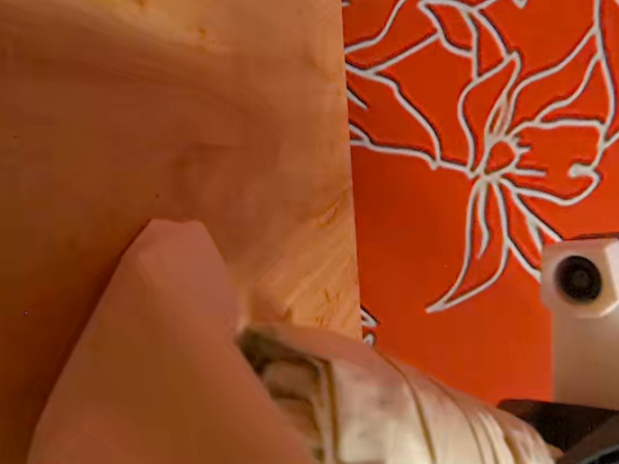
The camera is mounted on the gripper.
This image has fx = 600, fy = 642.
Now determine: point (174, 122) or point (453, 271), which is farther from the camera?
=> Point (453, 271)
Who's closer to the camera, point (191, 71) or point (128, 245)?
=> Point (128, 245)
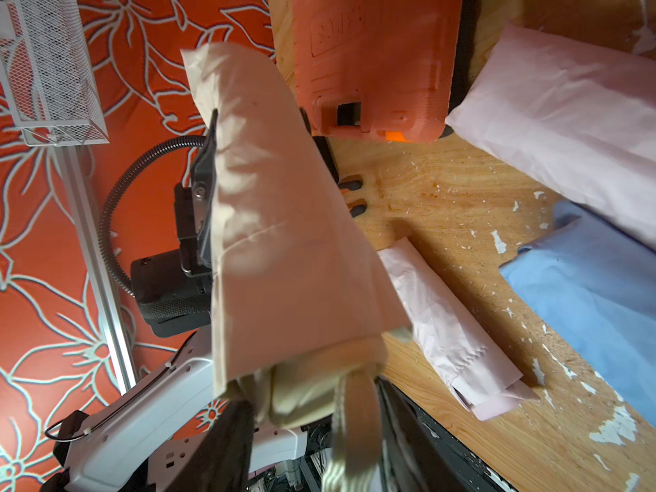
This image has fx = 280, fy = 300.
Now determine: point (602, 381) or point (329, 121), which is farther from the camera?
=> Point (329, 121)
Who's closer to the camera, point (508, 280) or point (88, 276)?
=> Point (508, 280)
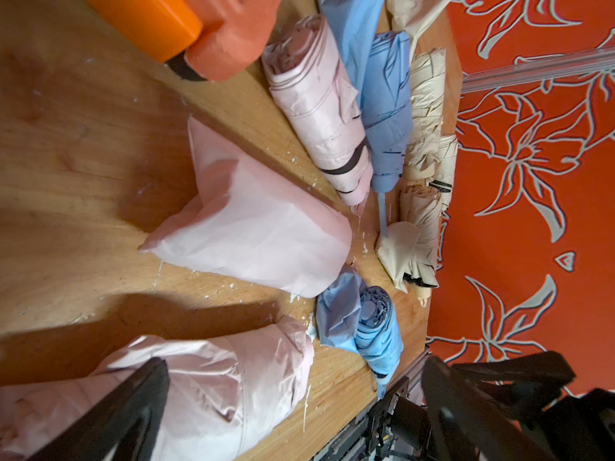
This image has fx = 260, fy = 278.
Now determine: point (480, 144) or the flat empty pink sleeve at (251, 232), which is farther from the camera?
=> Point (480, 144)
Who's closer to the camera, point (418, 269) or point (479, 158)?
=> Point (418, 269)
